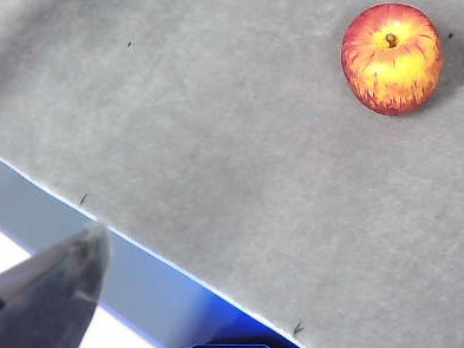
In the real world, how wide is the apple located at (x=390, y=44)?
Options: 4.1 cm | 6.7 cm
Answer: 6.7 cm
Find the depth of the apple located at (x=390, y=44).
Options: 24.5 cm | 36.2 cm
Answer: 36.2 cm
